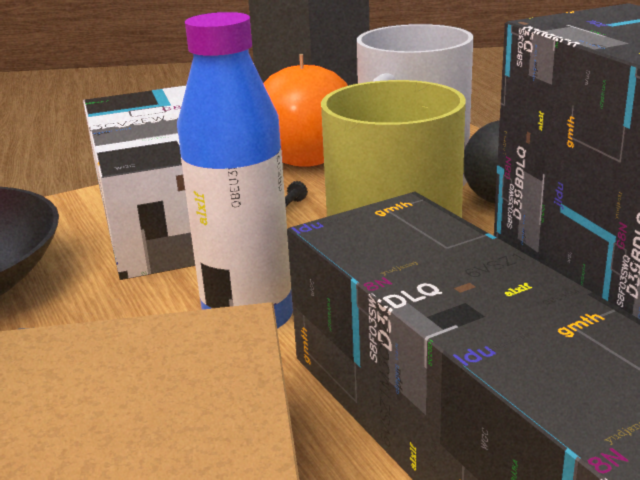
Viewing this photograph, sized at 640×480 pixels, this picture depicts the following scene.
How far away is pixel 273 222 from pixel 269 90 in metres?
0.220

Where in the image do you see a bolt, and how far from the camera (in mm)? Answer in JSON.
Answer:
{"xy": [295, 192], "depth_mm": 576}

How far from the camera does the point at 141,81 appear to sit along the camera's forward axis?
140.70 inches

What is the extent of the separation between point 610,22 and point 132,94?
371 mm

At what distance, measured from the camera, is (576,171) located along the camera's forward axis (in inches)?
12.64

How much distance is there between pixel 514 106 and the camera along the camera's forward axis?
35.2cm

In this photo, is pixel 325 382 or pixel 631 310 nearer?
pixel 631 310

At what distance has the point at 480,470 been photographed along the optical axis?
0.938 feet

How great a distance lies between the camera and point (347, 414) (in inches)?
14.74

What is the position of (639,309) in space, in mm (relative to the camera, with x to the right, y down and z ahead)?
(117, 25, 303)

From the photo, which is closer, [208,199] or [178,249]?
[208,199]

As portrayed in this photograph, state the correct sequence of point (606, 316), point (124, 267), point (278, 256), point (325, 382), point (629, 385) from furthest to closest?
point (124, 267), point (278, 256), point (325, 382), point (606, 316), point (629, 385)

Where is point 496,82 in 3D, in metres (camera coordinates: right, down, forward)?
(0.705, -0.630, 3.308)

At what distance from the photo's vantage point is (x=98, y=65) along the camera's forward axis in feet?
12.530

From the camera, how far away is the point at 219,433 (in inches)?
11.14

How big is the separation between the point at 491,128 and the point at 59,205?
0.310 metres

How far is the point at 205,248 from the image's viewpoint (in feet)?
1.366

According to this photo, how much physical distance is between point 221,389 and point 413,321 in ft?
0.246
